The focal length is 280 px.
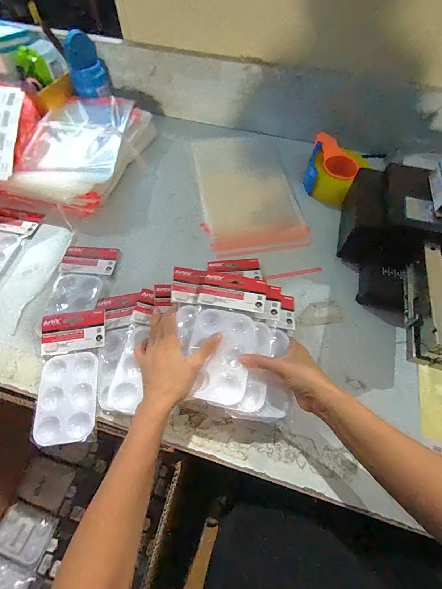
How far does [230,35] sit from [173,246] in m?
0.487

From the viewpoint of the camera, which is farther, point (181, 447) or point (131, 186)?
point (131, 186)

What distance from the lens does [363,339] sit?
1.536 ft

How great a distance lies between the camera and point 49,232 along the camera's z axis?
0.561 metres

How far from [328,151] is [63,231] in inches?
23.90

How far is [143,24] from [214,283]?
64.7 centimetres

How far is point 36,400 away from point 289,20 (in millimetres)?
823

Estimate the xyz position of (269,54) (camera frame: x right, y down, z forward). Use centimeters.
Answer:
(10.7, -52.6, 60.8)

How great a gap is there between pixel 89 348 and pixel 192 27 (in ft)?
2.349

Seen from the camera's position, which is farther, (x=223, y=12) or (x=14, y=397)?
(x=223, y=12)

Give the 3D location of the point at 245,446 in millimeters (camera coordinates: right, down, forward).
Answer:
(35, 214, 392)

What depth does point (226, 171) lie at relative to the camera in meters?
0.670

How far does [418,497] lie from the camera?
281 mm

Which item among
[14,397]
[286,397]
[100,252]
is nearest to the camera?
[286,397]

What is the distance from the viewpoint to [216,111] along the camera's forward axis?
0.738 meters

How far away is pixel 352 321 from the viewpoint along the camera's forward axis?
0.484 metres

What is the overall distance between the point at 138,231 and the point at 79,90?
45.9cm

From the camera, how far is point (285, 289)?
515 mm

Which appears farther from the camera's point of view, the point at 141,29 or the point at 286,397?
the point at 141,29

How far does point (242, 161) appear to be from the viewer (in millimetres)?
695

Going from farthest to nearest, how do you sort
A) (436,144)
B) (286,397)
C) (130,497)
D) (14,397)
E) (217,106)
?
(217,106)
(436,144)
(14,397)
(286,397)
(130,497)

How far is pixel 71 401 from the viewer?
0.404 meters

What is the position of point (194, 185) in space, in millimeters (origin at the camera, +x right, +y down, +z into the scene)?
(-60, -250, 640)
